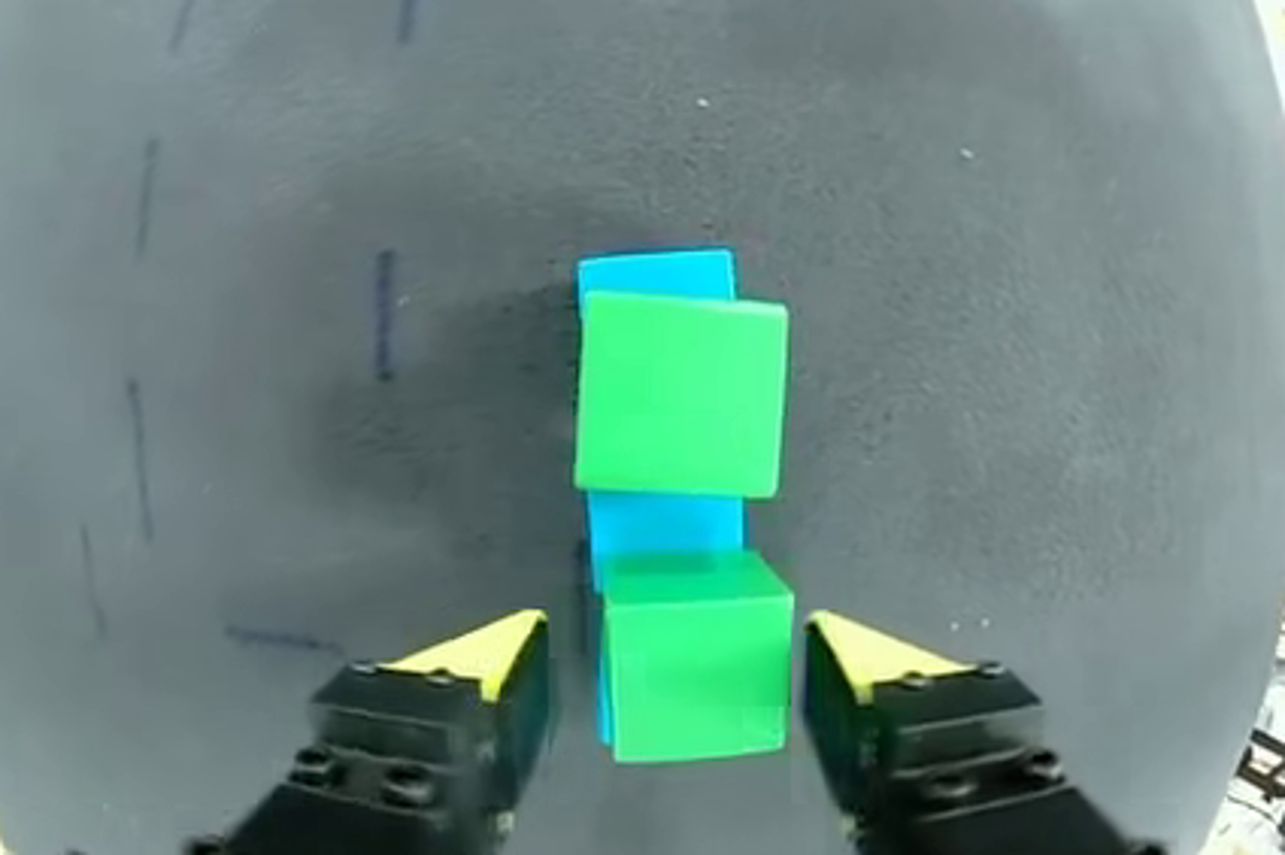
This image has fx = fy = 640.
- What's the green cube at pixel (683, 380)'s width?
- 3 cm, roughly.
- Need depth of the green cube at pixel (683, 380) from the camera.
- That's 9 cm.
